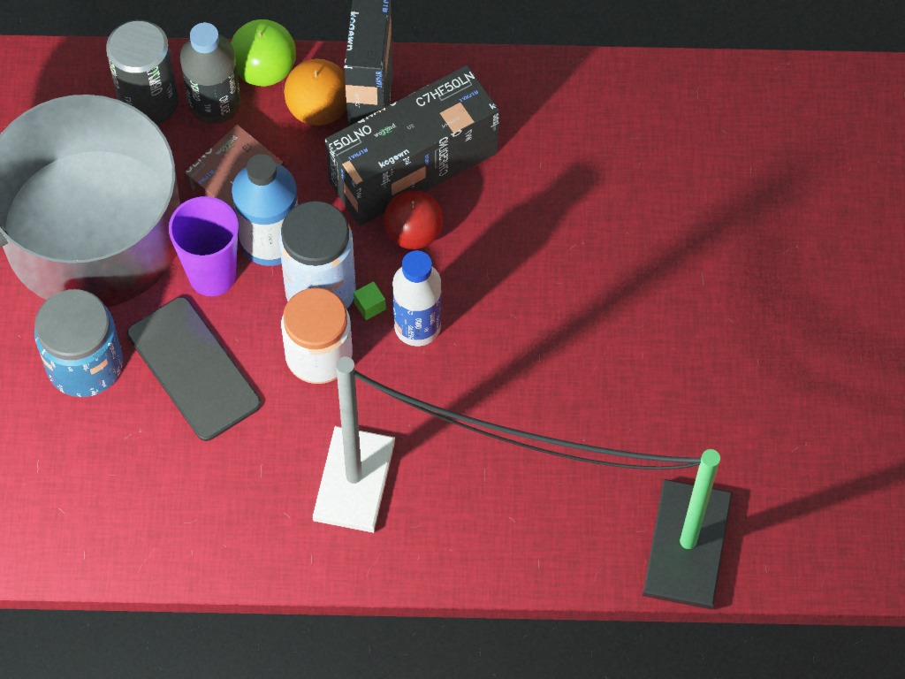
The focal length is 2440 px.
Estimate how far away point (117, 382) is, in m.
2.570
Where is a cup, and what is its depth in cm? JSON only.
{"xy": [206, 243], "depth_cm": 260.9}
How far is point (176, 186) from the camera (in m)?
2.564
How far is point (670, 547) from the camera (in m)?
2.480
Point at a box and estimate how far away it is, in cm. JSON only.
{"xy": [368, 58], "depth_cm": 253.7}
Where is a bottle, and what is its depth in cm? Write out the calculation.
Position in the image: (210, 75)
Edge pixels: (182, 77), (236, 69)
Apparent size = √((236 - 182)² + (77 - 69)²) = 55 px
True size ≈ 5.8 cm
Depth = focal length × true size / apparent size = 2440 × 5.8 / 55 = 257.3 cm
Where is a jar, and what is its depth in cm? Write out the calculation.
Position in the image: (78, 343)
Edge pixels: (41, 355), (115, 330)
Apparent size = √((115 - 41)² + (355 - 330)²) = 78 px
True size ≈ 7.9 cm
Depth = focal length × true size / apparent size = 2440 × 7.9 / 78 = 247.1 cm
